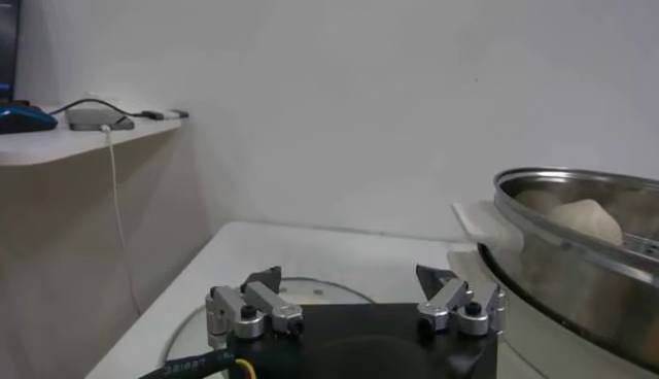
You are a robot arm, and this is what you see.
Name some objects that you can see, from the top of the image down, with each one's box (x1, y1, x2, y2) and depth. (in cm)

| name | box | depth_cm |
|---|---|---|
| blue black computer mouse | [0, 104, 58, 134] | 41.6 |
| metal steamer pot | [482, 168, 659, 373] | 22.1 |
| white steamed bun | [548, 199, 623, 245] | 37.1 |

